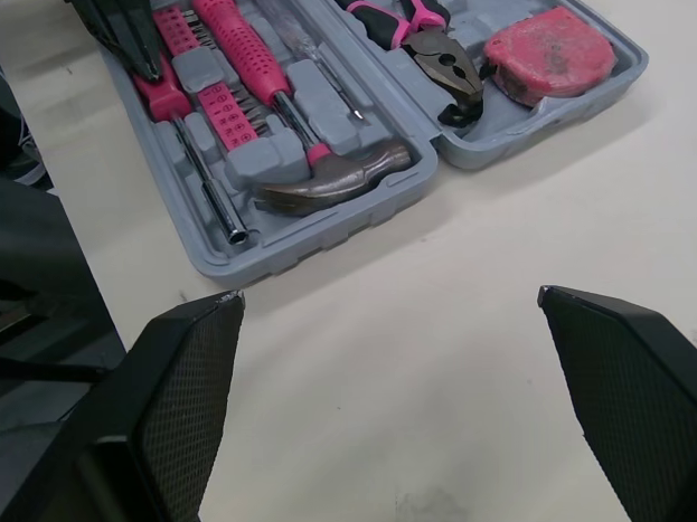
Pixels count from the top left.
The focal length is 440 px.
**Question:** Depth check: is the surface at <290, 159> in front of the surface at <632, 509> from the camera's point of view?
**Answer:** No

**Question:** How far is the surface at <443, 126> from where the picture was taken, in millimeters?
**Answer:** 215

**Question:** With the surface at <416, 180> as zero, what's the depth of the surface at <434, 11>, in millimeters?
**Answer:** 53

